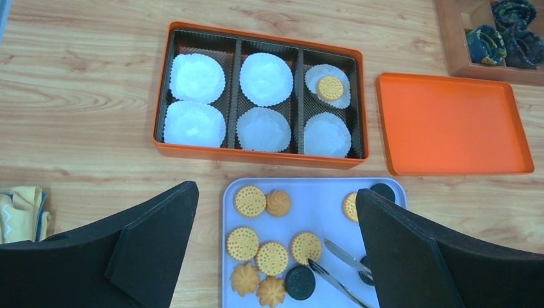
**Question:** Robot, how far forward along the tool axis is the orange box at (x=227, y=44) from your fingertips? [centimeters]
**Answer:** 35 centimeters

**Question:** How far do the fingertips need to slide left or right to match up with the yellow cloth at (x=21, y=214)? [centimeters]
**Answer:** 31 centimeters left

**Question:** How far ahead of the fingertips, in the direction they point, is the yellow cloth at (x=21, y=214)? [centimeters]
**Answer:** 7 centimeters

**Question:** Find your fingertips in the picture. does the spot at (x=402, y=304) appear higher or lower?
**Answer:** Lower

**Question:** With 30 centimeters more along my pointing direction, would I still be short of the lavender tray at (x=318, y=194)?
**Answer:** No

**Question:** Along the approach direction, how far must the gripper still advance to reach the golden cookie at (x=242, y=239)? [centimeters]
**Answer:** 8 centimeters

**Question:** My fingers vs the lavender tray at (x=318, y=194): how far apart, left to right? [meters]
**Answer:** 0.07 meters right

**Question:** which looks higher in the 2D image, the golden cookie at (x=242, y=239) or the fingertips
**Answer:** The fingertips

